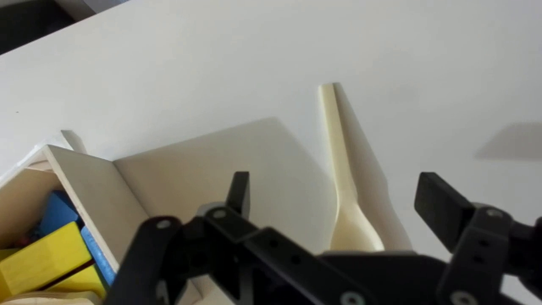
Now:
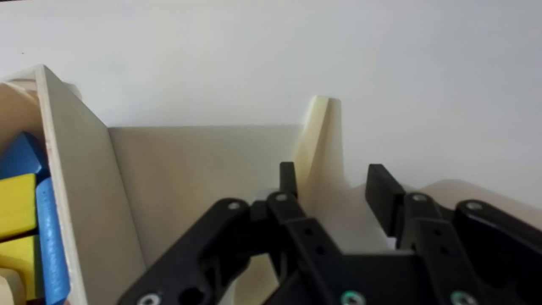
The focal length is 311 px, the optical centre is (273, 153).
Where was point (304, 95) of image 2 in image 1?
[264, 89]
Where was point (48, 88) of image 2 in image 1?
[59, 164]
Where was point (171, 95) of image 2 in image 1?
[153, 118]
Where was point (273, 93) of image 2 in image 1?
[237, 94]
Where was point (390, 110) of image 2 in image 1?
[339, 84]
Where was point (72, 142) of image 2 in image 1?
[93, 197]
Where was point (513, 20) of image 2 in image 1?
out of view
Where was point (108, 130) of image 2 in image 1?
[114, 164]
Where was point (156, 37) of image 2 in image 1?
[122, 64]
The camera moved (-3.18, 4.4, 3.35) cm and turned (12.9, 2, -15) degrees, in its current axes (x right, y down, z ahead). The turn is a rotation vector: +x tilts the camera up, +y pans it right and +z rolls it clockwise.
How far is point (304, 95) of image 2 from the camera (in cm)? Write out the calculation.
Match in image 1: (264, 89)
Lens distortion: small
Without the rotation = (264, 89) rotated by (-12.9, -2, 15) degrees = (261, 158)
Disparity in y = 158 - 95 = 63 px
Pixels from centre = 158 - 153 = 5 px
Depth = (focal length * move down - pixels from centre * move ahead) / disparity = (311 * 4.4 - 5 * 3.35) / 63 = (1368.4 - 16.75) / 63 = 1351.65 / 63 = 21.5 cm
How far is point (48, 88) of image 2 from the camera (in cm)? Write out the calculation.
Match in image 1: (59, 164)
Lens distortion: small
Without the rotation = (59, 164) rotated by (-12.9, -2, 15) degrees = (35, 176)
Disparity in y = 176 - 88 = 88 px
Pixels from centre = 176 - 153 = 23 px
Depth = (focal length * move down - pixels from centre * move ahead) / disparity = (311 * 4.4 - 23 * 3.35) / 88 = (1368.4 - 77.05) / 88 = 1291.35 / 88 = 14.7 cm
